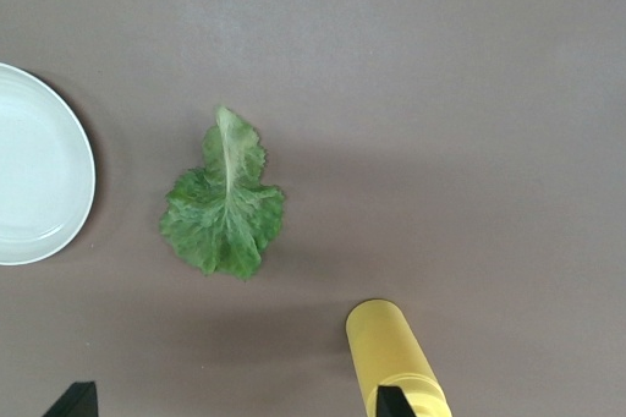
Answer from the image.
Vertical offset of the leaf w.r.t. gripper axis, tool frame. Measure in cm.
2.5 centimeters up in the wrist view.
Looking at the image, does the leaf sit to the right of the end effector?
no
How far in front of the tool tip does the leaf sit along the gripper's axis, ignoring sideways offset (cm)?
31.4 centimeters in the pointing direction.
